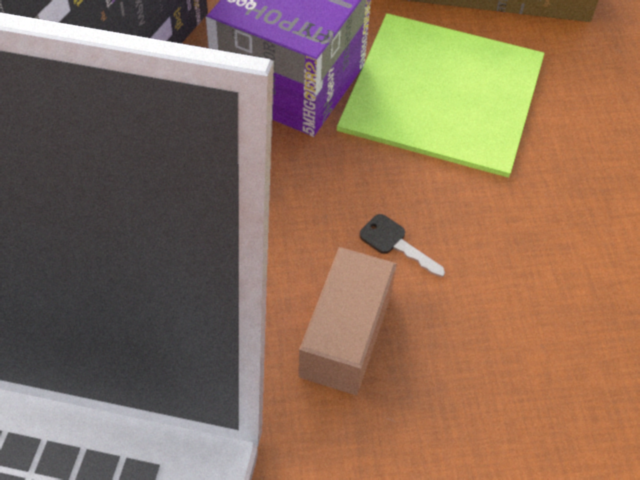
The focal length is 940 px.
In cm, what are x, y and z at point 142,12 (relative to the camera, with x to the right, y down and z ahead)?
(-10.2, -13.1, 54.1)

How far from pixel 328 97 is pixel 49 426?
245 millimetres

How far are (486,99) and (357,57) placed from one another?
0.274ft

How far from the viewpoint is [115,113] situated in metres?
0.306

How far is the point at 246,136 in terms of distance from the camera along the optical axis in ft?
0.993

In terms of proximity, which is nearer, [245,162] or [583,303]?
[245,162]

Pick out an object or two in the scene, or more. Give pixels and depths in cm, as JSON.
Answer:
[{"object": "box", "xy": [299, 50], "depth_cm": 51.0}, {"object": "tile", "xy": [443, 94], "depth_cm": 57.8}]

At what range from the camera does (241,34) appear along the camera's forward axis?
52.1cm

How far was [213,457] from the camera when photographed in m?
0.431

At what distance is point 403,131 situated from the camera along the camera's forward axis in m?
0.559

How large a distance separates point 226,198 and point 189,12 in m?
0.303

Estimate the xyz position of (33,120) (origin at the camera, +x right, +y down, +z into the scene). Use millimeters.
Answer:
(-97, -40, 316)

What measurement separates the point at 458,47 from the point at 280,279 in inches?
8.18

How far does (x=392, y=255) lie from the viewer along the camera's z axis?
51.3 centimetres

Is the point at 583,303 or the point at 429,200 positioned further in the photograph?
the point at 429,200

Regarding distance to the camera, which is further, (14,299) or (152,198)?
(14,299)

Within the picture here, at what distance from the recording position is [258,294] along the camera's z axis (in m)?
0.358

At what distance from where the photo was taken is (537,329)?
1.603 ft
